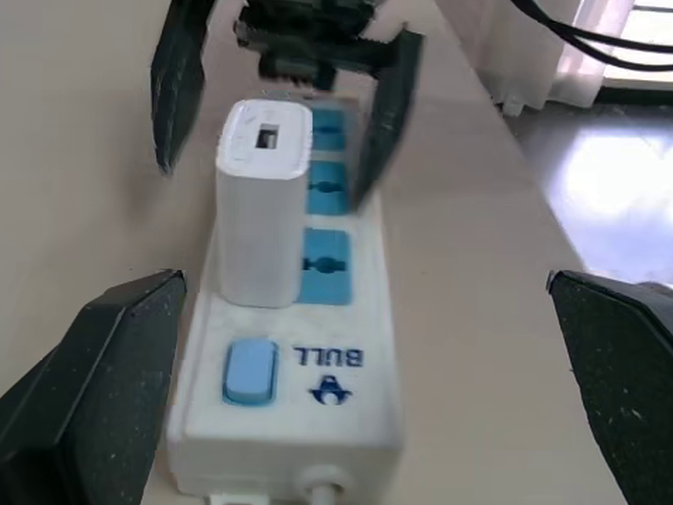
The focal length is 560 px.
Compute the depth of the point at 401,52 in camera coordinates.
197 millimeters

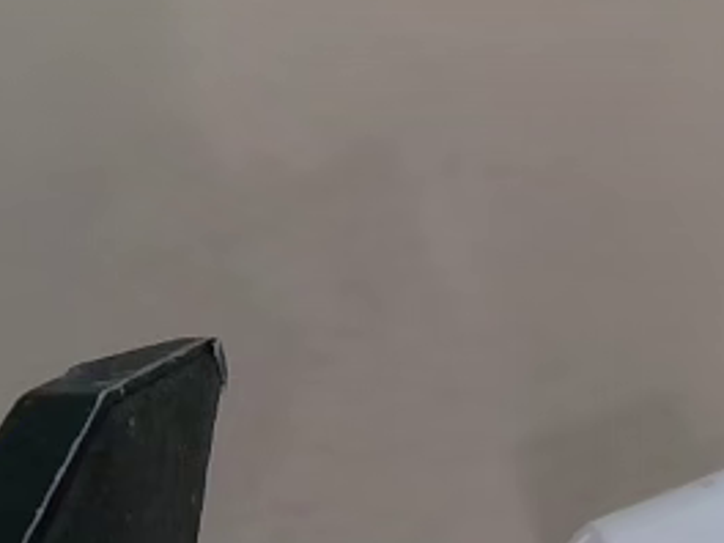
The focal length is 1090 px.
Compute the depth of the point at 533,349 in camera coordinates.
264 millimeters

